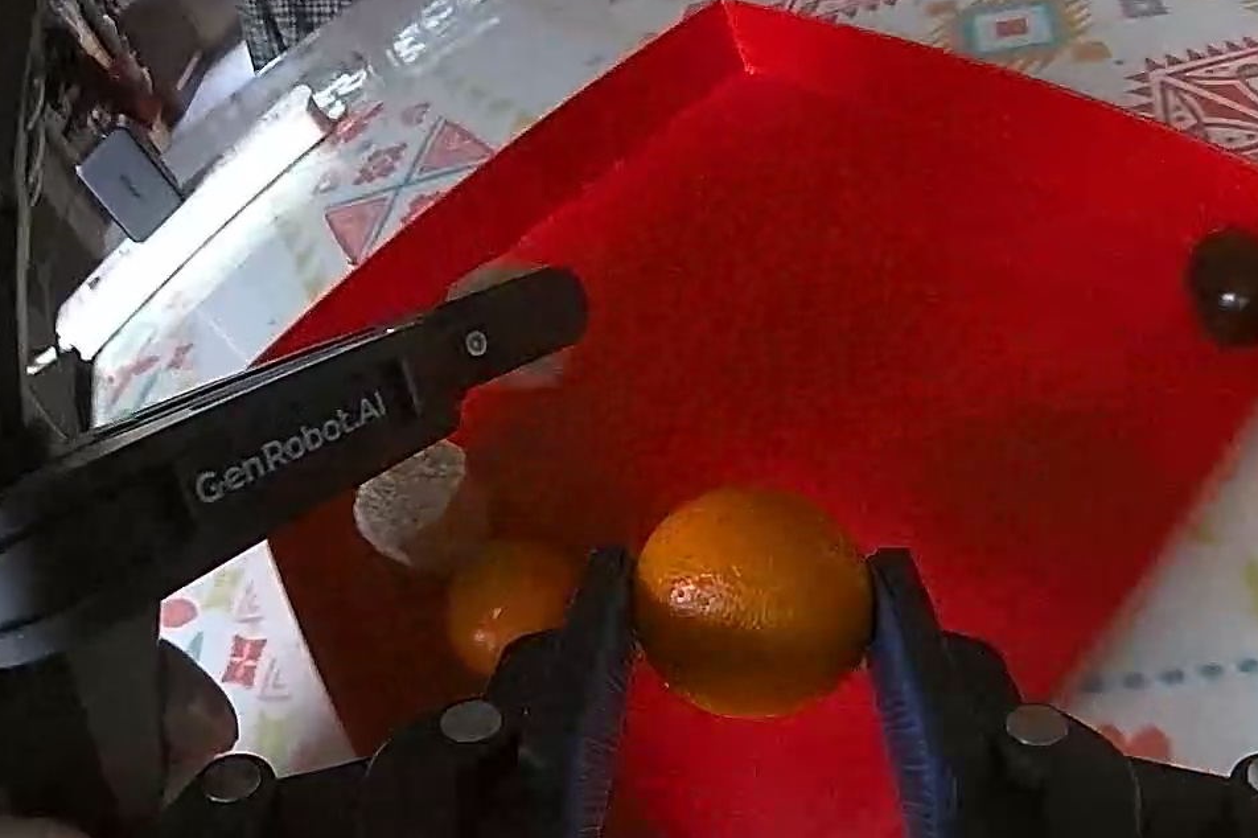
Reading the scene left to right like a line of text, which comes first, the dark round fruit at [1241, 283] or the orange fruit at [749, 587]?
(a) the orange fruit
(b) the dark round fruit
Answer: (a) the orange fruit
Poking the dark round fruit at [1241, 283] so it drifts toward the orange fruit at [749, 587]: left or right side, as the camera sees it?
(a) left
(b) right
Answer: (b) right
Right or left: which direction should I push the red tray at [882, 276] to close its gap with the photo's centre line?
(a) right
(b) left
Answer: (b) left
